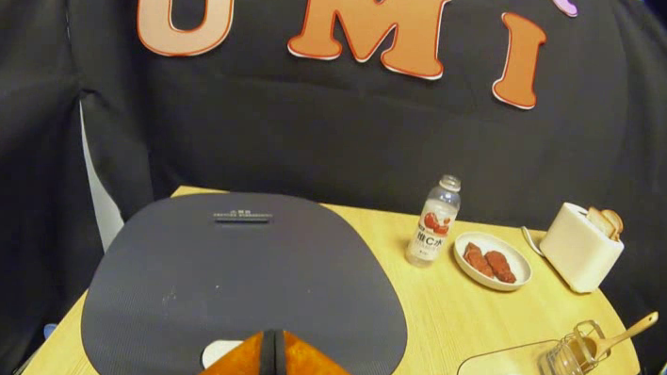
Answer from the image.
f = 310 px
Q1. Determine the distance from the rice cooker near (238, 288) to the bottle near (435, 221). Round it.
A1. 0.42 m.

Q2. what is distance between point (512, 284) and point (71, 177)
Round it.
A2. 1.15 m.

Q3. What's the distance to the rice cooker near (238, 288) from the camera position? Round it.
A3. 0.16 m.

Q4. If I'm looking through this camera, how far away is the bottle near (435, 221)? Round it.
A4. 0.51 m.

